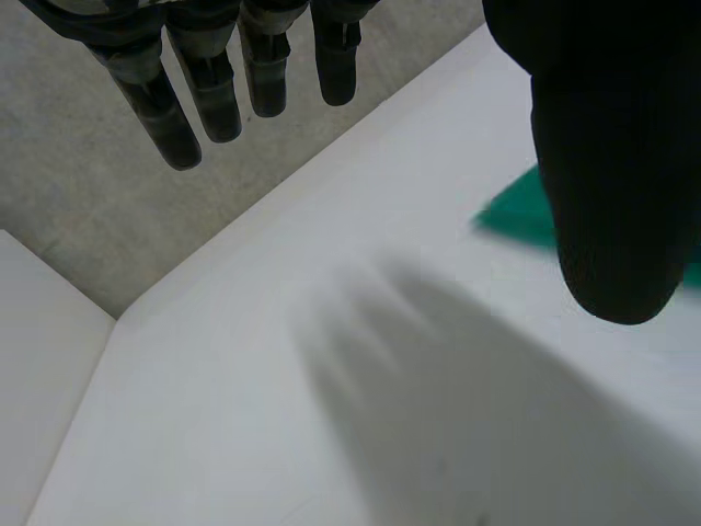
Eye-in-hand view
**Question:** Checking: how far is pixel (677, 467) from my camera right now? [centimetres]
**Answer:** 11.7

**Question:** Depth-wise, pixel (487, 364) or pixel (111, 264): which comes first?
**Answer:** pixel (487, 364)

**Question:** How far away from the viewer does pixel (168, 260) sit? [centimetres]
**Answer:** 66.3

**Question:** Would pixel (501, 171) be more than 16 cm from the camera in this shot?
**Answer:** yes

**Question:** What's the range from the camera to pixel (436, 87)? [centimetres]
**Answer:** 55.9

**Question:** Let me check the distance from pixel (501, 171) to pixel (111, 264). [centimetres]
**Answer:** 58.2

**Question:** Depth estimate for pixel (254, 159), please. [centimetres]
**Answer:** 64.8

